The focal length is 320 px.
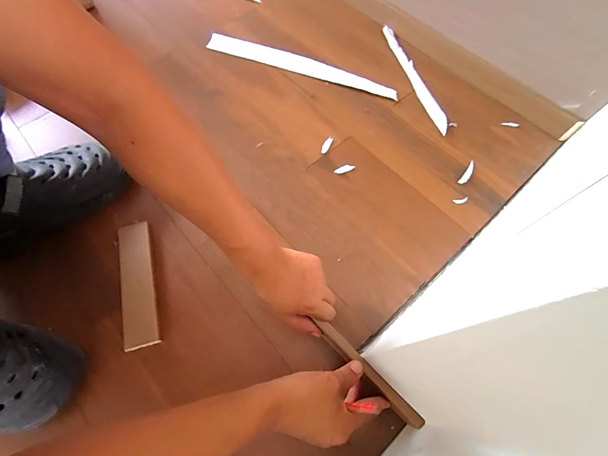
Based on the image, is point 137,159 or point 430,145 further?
point 430,145

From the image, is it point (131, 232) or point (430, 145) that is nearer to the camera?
point (131, 232)

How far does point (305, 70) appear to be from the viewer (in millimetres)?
697

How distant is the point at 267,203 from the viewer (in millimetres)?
568

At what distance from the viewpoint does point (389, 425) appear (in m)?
0.41

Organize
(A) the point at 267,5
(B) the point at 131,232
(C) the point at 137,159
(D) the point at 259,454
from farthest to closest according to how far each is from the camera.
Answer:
(A) the point at 267,5 → (B) the point at 131,232 → (D) the point at 259,454 → (C) the point at 137,159

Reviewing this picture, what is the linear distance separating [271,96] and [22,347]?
23.17 inches

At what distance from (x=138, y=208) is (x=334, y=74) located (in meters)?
0.48

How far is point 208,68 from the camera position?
69.5cm

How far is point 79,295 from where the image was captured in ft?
1.73

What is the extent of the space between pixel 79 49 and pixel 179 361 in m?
0.39

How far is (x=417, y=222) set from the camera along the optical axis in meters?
0.55

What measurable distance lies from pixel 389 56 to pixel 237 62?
34.7 centimetres

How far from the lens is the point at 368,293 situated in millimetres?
495

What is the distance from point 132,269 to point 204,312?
0.435ft

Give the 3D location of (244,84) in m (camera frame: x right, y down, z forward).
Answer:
(-0.130, -0.313, 0.688)

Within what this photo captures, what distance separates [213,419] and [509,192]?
584 millimetres

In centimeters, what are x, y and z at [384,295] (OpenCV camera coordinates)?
(12.6, 10.5, 49.2)

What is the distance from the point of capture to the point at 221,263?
1.695 feet

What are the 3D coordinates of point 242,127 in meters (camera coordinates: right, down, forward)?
(-0.123, -0.202, 0.634)

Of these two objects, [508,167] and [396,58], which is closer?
[508,167]

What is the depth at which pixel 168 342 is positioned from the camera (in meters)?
0.47

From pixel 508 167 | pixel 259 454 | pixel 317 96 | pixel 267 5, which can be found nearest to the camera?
pixel 259 454
